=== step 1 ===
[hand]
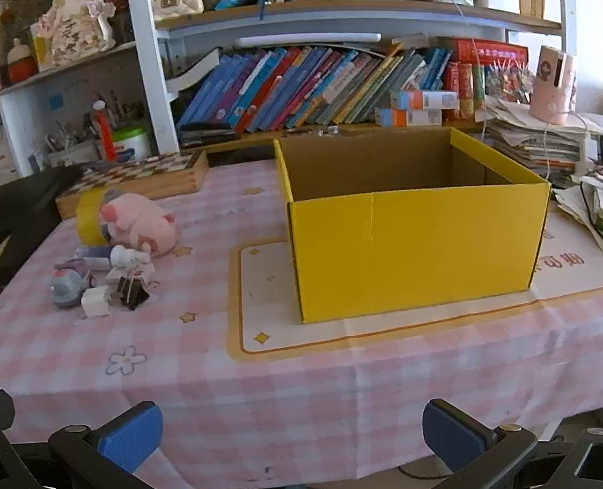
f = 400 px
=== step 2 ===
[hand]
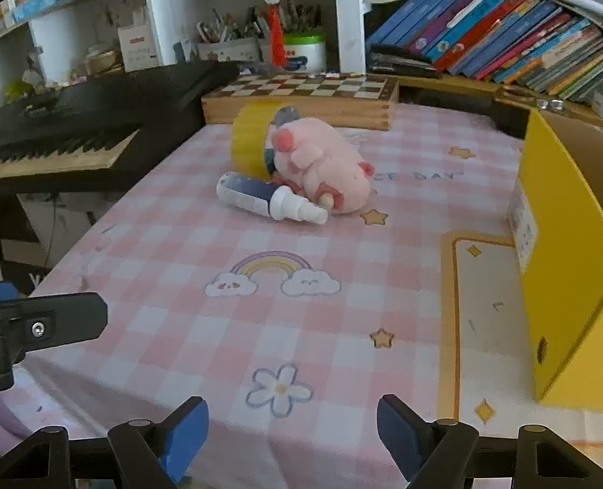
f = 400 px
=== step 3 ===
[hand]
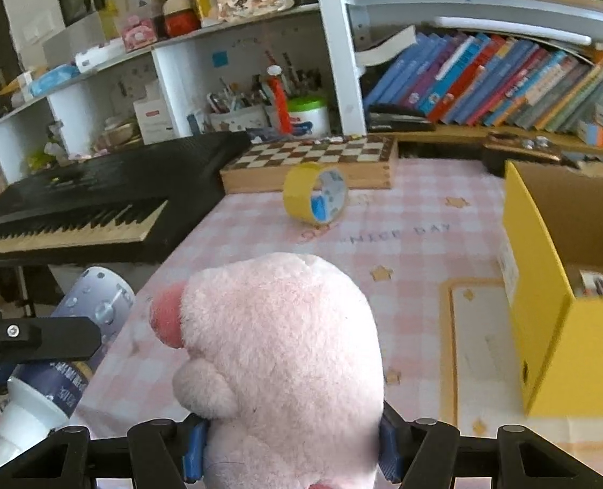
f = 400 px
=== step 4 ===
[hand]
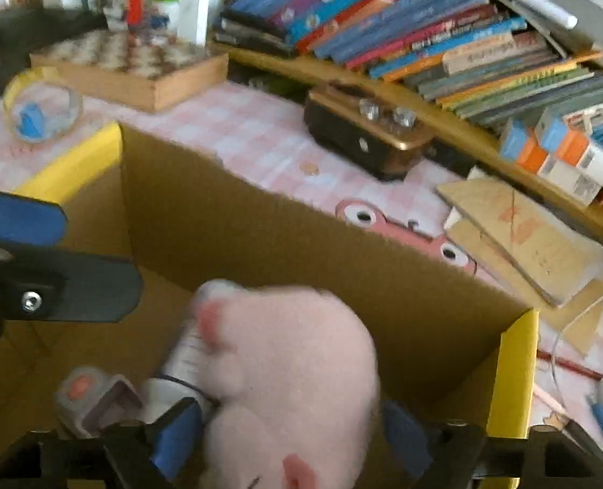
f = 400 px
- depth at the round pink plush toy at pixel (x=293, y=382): 152 millimetres.
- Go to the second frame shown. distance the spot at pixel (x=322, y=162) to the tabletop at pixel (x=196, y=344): 190 millimetres.
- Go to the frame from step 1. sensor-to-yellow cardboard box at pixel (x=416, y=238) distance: 322 millimetres.
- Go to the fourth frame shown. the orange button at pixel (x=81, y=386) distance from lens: 168 millimetres.
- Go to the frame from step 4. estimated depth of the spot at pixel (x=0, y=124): 400 millimetres.
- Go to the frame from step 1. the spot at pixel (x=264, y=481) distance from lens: 386 millimetres.
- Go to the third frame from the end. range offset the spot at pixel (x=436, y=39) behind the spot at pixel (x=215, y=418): 413 millimetres.
